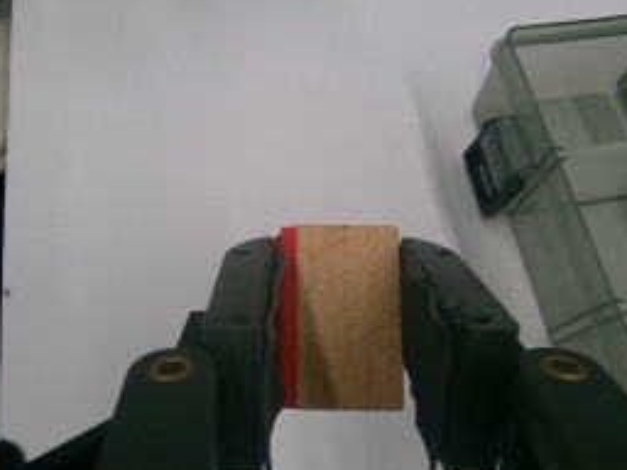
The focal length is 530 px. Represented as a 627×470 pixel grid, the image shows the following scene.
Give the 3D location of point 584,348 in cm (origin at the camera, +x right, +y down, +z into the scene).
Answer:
(8.1, 3.4, 16.2)

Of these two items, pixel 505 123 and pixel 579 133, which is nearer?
pixel 505 123

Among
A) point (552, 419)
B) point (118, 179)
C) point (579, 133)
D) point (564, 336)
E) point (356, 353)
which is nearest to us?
point (552, 419)

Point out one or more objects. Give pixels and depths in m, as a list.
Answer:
- small wooden block (349, 321): 0.088 m

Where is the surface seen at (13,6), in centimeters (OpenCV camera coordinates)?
(-13.0, -9.9, 22.5)

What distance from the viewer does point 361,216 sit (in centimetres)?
19.7

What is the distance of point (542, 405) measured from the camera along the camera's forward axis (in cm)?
6.2

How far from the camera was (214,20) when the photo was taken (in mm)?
229

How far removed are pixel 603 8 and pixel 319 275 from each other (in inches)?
9.17

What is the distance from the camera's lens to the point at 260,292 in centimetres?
7.7

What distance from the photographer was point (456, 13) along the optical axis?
0.786 feet

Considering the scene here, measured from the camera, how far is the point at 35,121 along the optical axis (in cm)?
20.3

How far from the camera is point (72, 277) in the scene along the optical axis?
180mm

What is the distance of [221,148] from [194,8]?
72mm

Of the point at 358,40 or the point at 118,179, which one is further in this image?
the point at 358,40

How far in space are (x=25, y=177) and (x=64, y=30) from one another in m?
0.071

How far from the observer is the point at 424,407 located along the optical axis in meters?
0.082

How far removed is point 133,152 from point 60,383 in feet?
0.286
